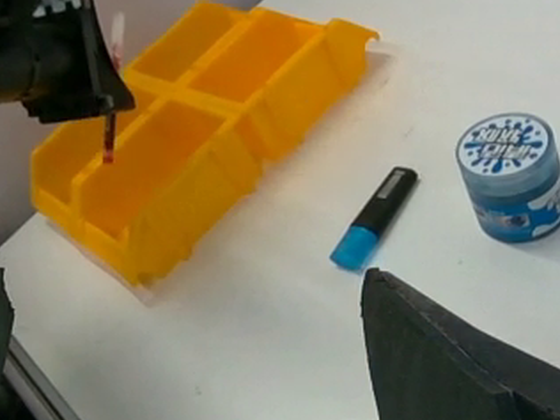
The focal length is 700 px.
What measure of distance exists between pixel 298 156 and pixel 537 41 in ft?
0.80

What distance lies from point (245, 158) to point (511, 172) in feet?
0.87

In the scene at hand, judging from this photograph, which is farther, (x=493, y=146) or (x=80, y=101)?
(x=80, y=101)

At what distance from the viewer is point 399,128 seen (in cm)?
65.6

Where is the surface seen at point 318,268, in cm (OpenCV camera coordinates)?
(3.0, 4.8, 58.1)

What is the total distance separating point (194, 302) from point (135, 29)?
441 mm

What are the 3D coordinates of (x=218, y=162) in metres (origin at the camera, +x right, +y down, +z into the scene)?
(-0.057, -0.044, 0.639)

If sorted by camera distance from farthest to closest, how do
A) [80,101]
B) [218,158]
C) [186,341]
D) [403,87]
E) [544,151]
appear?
[403,87], [218,158], [186,341], [80,101], [544,151]

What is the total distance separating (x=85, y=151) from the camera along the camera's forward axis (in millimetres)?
798

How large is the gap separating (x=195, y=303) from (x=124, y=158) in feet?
0.59

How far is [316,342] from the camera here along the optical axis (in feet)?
1.74

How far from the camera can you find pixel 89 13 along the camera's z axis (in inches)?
20.49

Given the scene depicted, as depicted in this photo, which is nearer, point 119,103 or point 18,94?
point 18,94

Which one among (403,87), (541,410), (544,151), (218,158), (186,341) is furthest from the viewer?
(403,87)

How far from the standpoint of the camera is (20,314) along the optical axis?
2.314 feet

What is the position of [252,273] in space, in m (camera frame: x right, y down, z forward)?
(-0.025, 0.055, 0.608)

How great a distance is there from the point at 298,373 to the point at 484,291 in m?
0.14

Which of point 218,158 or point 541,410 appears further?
point 218,158

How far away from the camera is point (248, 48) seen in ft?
2.48

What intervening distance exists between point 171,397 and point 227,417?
58mm

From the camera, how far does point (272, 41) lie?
77.3 cm

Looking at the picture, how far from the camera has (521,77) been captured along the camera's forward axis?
63.6 centimetres

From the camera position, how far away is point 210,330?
1.913ft
